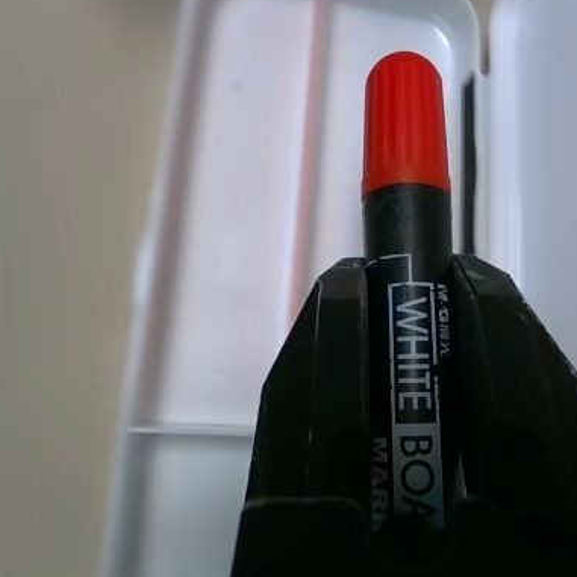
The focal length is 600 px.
(1) 3 centimetres of clearance, enough for the red marker? Answer yes or no.
Solution: yes
(2) Find the distance between the red marker and the camera.
Solution: About 11.6 centimetres.
